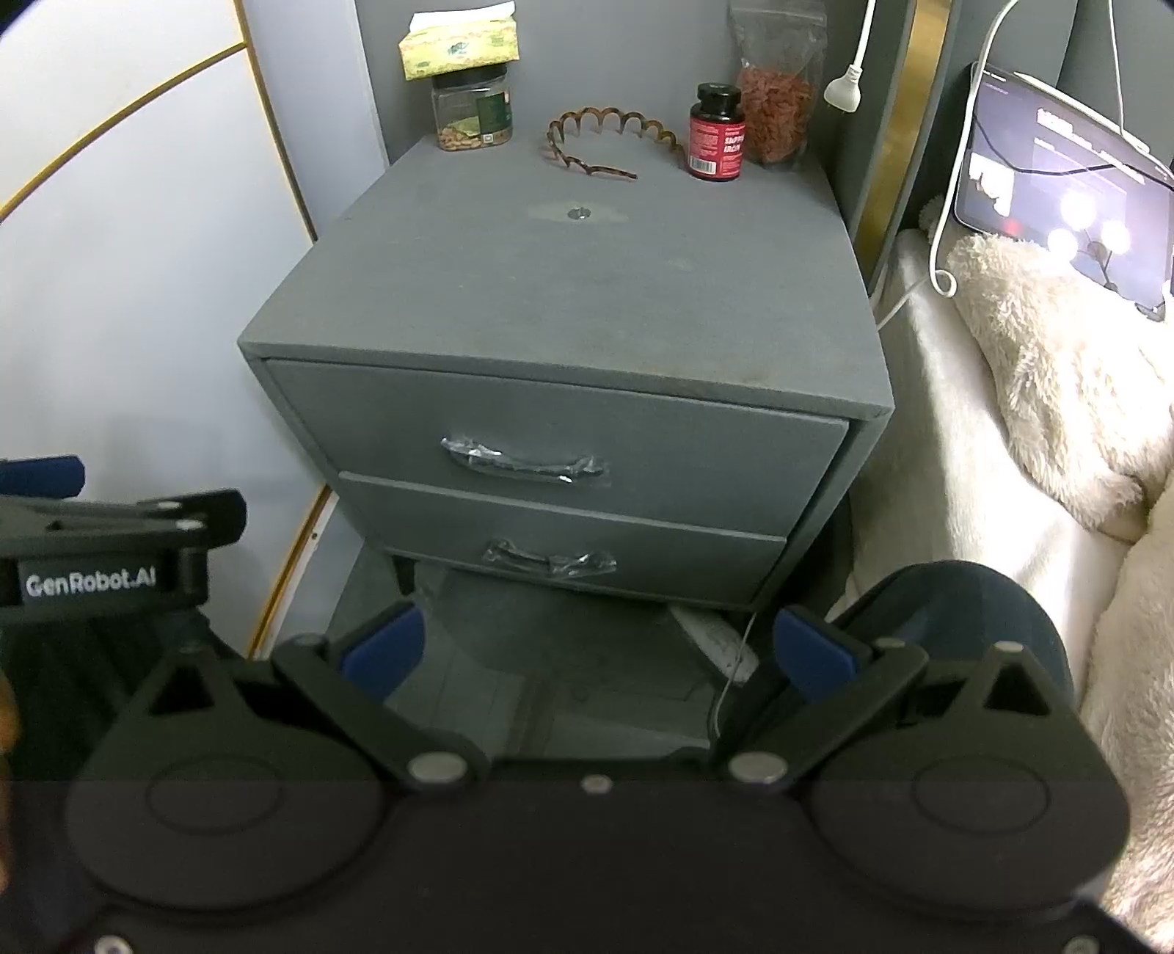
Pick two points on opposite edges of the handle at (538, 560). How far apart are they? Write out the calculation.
Real size ≈ 15.8 cm
Opposite edges: (484, 554), (615, 570)
Apparent size = sqrt((615 - 484)^2 + (570 - 554)^2) = 132 px
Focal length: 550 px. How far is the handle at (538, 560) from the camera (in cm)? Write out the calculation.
Distance = focal length * real size / apparent size = 550 * 15.8 / 132 = 65.8 cm
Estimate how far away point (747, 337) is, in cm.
36.4
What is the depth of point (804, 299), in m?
0.39
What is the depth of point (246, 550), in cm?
60.3
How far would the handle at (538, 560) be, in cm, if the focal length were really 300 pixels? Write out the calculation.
Distance = focal length * real size / apparent size = 300 * 15.8 / 132 = 35.9 cm
